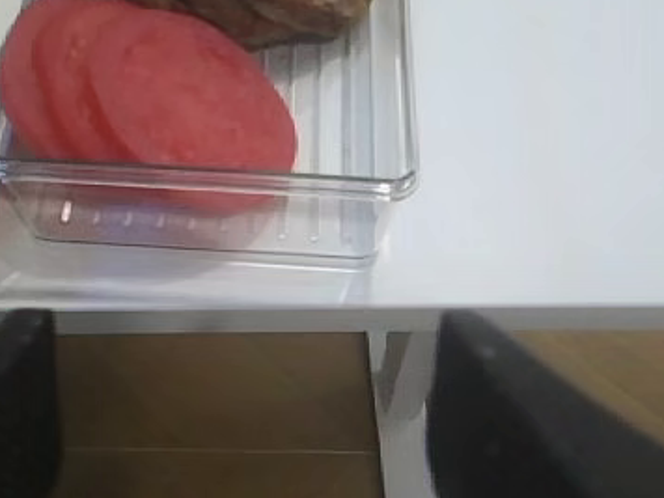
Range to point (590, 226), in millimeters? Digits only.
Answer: 332
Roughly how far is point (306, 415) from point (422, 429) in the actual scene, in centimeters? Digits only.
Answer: 14.2
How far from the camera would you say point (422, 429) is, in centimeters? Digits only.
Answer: 113.1
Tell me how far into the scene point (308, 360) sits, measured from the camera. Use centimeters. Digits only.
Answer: 119.5
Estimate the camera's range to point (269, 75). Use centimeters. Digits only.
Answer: 35.4
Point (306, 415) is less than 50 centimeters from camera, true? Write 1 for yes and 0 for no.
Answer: 0
